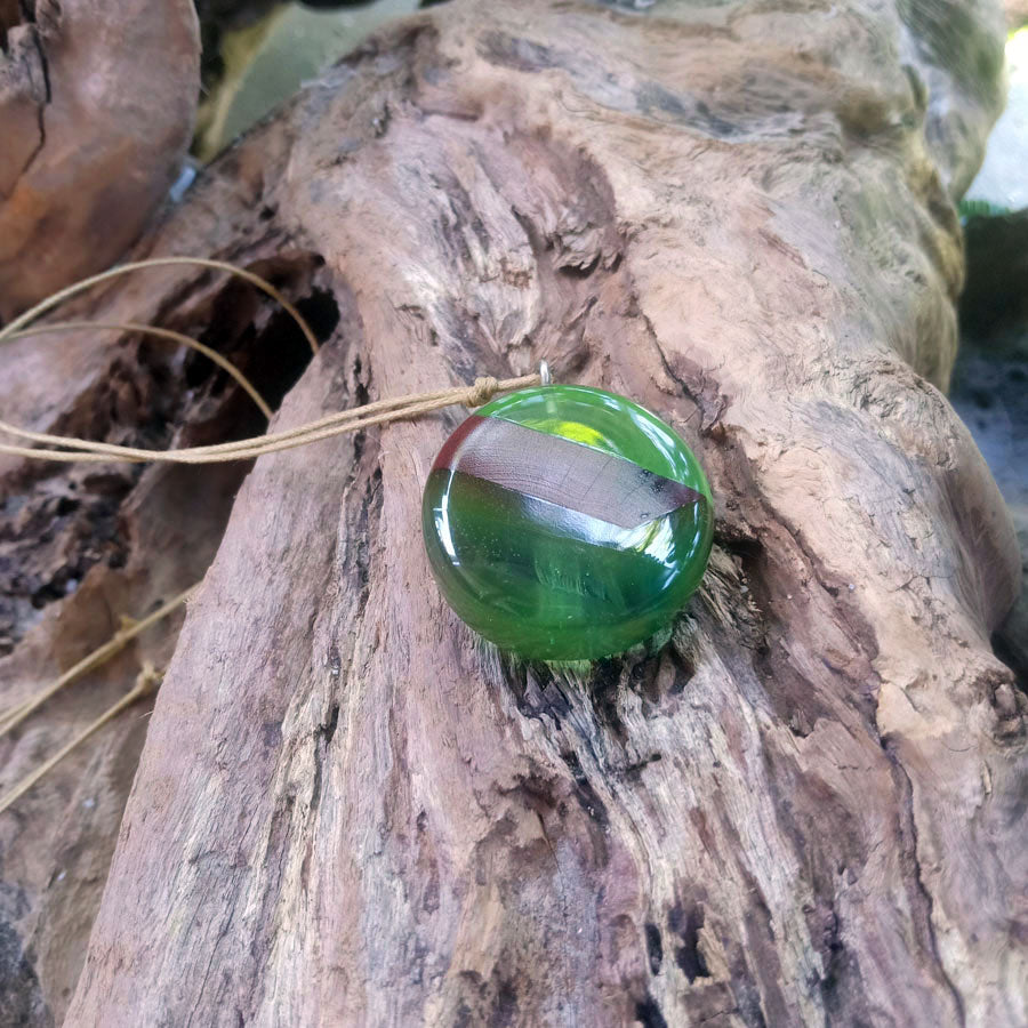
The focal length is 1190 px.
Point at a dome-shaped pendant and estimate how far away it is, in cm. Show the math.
Pixel: (565, 522)
Edge pixels: (424, 502), (709, 545)
Apparent span = sqrt((709 - 424)^2 + (545 - 502)^2) = 288 px
Actual span ≈ 3.6 cm
Distance = focal length * actual span / apparent span = 1190 * 3.6 / 288 = 14.9 cm
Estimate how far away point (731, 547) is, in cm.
16.2
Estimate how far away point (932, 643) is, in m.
0.14
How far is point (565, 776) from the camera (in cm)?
14.4
